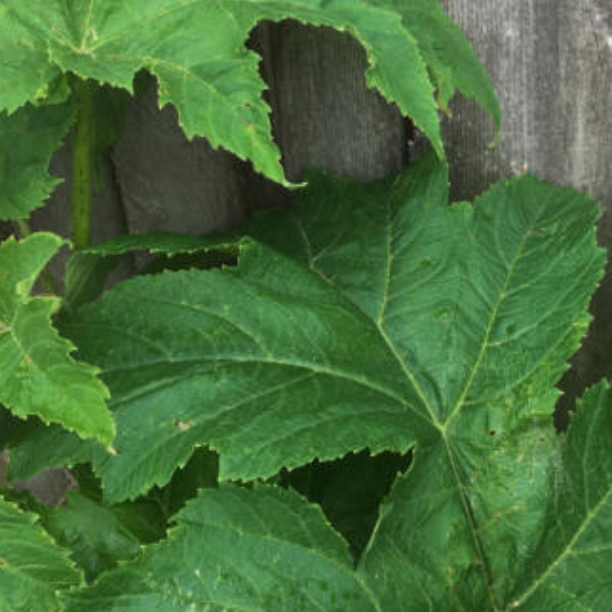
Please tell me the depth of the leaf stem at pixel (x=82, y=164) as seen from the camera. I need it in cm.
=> Approximately 63.2 cm.
